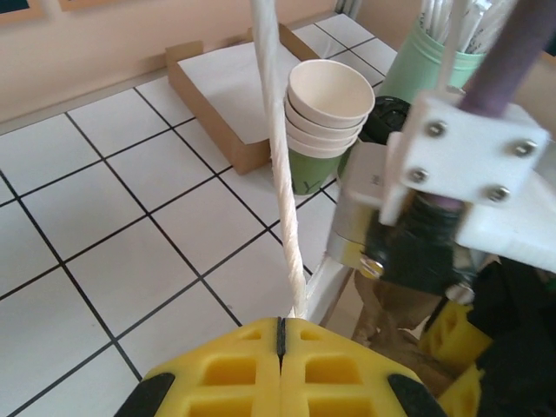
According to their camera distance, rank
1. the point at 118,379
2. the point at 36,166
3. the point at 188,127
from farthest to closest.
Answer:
the point at 188,127 > the point at 36,166 > the point at 118,379

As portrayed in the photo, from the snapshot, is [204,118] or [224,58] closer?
[204,118]

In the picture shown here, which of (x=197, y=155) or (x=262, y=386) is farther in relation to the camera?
(x=197, y=155)

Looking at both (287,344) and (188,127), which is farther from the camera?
(188,127)

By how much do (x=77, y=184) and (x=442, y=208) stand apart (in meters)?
0.425

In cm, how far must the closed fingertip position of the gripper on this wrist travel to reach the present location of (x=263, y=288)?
28.7

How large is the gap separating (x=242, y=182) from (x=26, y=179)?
25.1 centimetres

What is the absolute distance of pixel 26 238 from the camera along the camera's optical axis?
35.6 cm

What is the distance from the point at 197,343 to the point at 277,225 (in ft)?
0.532

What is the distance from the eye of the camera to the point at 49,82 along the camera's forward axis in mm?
449

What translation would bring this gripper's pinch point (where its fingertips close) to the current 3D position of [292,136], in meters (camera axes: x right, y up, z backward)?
(0.015, 0.109, -0.258)

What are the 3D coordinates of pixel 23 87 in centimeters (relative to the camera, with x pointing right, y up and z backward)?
(-32.0, 15.6, -43.1)

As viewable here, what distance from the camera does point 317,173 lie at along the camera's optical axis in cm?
39.6

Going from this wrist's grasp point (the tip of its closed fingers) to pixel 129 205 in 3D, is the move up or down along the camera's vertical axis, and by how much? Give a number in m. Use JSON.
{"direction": "up", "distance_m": 0.040}

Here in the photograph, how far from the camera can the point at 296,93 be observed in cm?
31.9

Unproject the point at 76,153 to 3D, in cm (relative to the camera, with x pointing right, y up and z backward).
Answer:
(-24.9, 7.1, -42.4)

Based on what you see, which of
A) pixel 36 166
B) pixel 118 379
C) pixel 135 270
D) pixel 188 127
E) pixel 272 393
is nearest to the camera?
pixel 272 393

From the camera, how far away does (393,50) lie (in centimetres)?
69.6

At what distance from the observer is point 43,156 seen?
412 mm

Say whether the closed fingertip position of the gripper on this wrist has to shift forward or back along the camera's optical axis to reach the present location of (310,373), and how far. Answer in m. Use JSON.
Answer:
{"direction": "back", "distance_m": 0.022}

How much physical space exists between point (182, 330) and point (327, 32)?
24.47 inches

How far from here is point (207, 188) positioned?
1.417 feet

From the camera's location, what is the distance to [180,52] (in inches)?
19.59

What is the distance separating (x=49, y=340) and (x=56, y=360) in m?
0.020

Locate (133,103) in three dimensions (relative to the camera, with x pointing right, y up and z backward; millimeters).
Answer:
(-203, 152, -485)

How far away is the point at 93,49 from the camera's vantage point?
1.513 ft

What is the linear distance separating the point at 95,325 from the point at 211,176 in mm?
213
